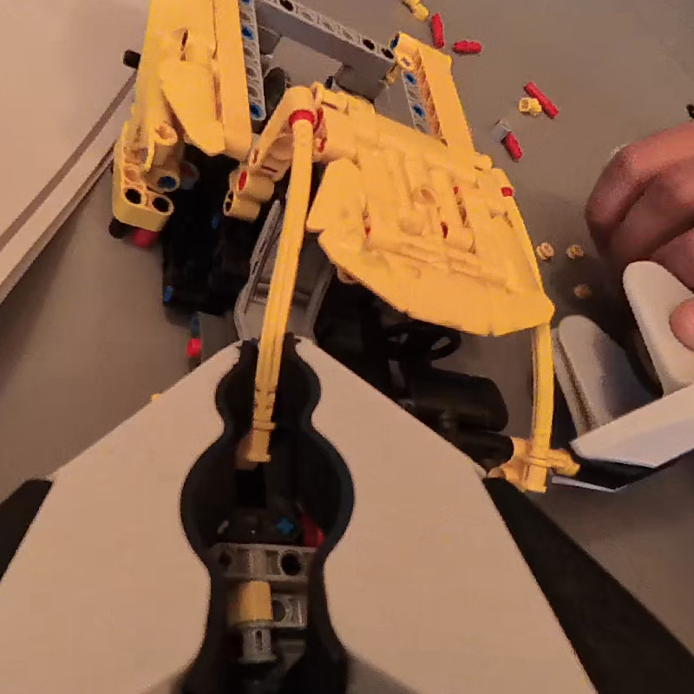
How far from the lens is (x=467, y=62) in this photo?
39.9 cm

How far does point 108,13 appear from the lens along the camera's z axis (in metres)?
0.248

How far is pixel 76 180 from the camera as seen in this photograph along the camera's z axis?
196mm

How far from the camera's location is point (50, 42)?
223 millimetres

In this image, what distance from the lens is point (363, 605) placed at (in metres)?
0.075

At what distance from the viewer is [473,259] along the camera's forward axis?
171mm

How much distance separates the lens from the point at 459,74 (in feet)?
1.262

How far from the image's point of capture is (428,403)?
0.173 metres
